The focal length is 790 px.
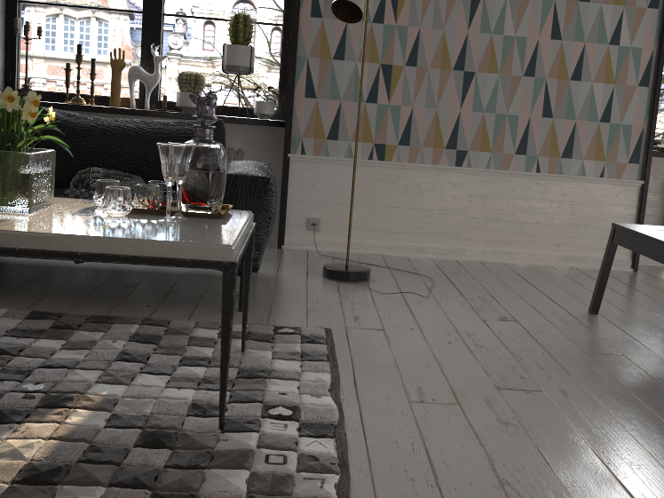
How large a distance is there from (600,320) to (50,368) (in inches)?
95.9

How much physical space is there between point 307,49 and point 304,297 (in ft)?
5.97

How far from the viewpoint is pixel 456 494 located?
1853 mm

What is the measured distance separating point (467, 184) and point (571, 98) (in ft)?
2.80

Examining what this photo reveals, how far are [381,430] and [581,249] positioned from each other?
3.26 m

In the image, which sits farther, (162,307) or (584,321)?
(584,321)

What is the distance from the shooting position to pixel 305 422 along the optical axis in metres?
2.16

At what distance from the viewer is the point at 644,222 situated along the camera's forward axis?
5.00 metres

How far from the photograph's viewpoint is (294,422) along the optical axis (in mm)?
2156

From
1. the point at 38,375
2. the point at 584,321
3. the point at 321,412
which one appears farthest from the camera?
the point at 584,321

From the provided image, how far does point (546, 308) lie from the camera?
3.82m

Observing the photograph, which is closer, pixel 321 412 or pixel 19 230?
pixel 19 230

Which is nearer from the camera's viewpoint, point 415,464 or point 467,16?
point 415,464

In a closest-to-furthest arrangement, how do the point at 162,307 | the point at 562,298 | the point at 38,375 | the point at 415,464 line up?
the point at 415,464, the point at 38,375, the point at 162,307, the point at 562,298

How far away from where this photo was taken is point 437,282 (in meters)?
4.26

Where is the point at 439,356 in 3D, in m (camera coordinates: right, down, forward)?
(0.40, 0.40, 2.92)

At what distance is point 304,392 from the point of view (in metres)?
2.39

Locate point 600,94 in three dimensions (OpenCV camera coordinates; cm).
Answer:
(171, -98, 488)

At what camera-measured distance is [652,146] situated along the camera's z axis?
4913 mm

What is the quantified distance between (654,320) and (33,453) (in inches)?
115

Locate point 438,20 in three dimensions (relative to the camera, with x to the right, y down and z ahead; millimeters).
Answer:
(655, -1409, 4777)

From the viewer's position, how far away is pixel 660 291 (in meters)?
4.45

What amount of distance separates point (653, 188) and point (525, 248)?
1.07m
